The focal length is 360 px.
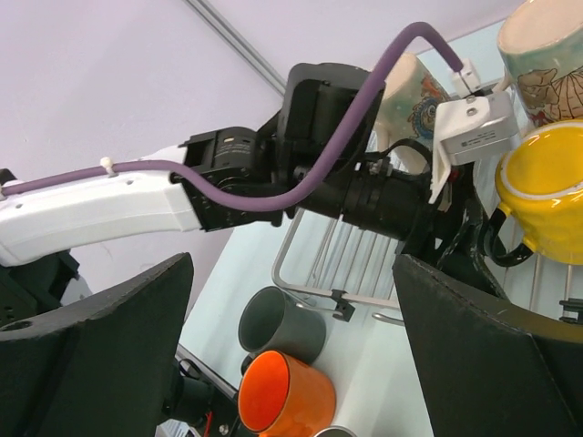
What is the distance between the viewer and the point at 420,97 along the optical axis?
0.355m

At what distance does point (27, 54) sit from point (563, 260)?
0.895 m

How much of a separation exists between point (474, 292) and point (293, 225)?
0.432 metres

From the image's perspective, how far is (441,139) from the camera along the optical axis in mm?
228

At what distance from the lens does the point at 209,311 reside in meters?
0.746

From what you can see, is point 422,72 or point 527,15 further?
point 422,72

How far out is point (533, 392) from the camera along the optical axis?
2.49 inches

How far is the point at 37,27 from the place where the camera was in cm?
67.9

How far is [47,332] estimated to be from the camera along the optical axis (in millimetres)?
68

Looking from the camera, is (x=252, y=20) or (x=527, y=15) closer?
(x=527, y=15)

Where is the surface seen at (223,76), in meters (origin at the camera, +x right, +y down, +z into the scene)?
(-0.187, -0.375, 0.918)

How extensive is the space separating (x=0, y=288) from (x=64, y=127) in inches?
20.96

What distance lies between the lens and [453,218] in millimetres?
257

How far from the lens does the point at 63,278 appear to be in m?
0.355

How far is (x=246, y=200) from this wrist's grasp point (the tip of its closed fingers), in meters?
0.096

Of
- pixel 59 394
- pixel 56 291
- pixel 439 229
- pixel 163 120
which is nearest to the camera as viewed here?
pixel 59 394

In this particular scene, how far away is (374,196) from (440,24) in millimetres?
555

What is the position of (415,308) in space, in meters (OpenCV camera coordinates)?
(0.042, 0.030, 0.124)

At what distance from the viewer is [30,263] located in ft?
1.029

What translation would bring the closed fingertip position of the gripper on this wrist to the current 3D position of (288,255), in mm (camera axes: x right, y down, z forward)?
(-12, 46, 501)

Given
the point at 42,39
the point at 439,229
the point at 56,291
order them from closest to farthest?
the point at 439,229 → the point at 56,291 → the point at 42,39

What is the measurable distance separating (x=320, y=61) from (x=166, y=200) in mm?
726

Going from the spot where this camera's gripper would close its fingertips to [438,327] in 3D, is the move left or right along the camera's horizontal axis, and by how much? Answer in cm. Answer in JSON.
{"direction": "right", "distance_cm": 4.3}

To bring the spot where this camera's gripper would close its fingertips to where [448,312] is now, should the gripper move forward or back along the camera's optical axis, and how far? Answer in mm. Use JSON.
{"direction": "back", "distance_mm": 52}

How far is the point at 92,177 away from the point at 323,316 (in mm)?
348

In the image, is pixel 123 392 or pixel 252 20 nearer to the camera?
pixel 123 392

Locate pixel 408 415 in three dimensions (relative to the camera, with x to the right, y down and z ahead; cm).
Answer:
(11.5, 19.8, 35.8)
